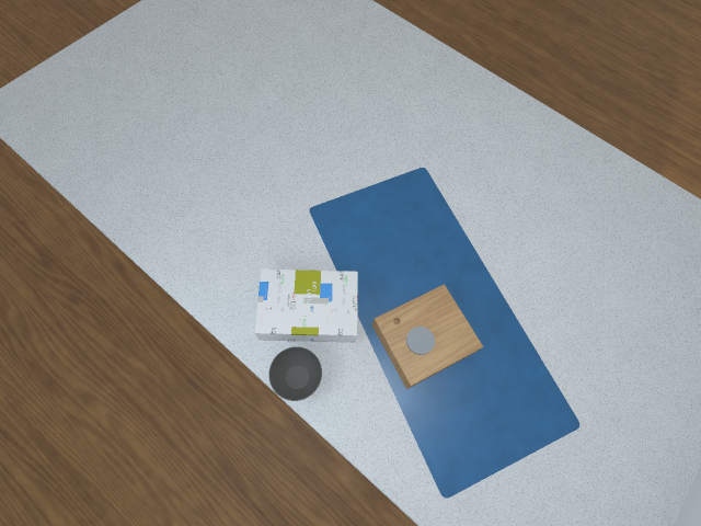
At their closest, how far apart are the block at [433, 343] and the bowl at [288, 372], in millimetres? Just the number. 130
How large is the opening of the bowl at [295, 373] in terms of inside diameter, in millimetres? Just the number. 95
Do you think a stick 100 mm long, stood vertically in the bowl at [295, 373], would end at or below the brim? no
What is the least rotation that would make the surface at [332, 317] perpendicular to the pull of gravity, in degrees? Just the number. 0
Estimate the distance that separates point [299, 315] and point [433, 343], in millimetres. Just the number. 258
